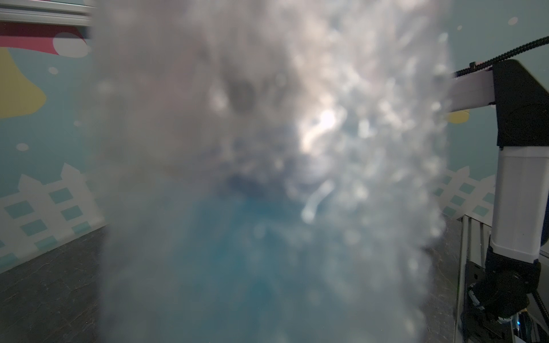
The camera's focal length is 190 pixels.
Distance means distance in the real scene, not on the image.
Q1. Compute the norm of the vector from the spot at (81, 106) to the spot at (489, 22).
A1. About 0.980 metres

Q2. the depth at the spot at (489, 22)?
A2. About 0.483 metres

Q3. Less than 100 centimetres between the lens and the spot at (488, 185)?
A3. Yes

